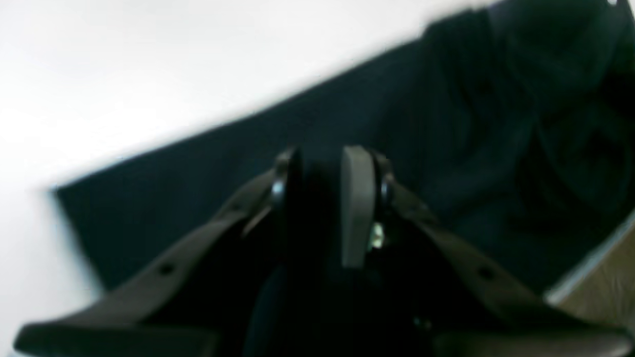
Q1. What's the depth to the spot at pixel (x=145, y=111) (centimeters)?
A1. 17 cm

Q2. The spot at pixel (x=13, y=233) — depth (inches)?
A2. 6 in

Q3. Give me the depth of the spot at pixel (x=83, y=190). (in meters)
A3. 0.16 m

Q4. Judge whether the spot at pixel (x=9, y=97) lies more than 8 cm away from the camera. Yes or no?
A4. yes

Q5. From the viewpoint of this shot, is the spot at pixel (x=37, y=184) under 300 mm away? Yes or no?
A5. yes

